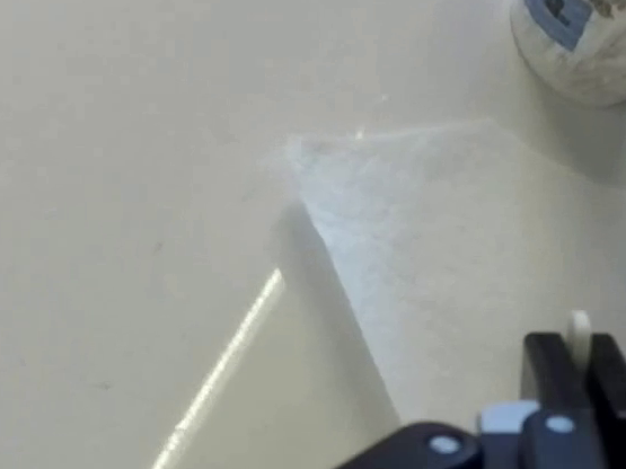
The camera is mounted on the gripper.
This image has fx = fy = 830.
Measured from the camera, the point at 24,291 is 215 mm away.
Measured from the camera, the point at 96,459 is 205 mm away.
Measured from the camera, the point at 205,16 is 263 mm away.
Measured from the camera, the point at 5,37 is 239 mm away.
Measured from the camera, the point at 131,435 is 210 mm away.
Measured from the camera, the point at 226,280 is 233 mm away.
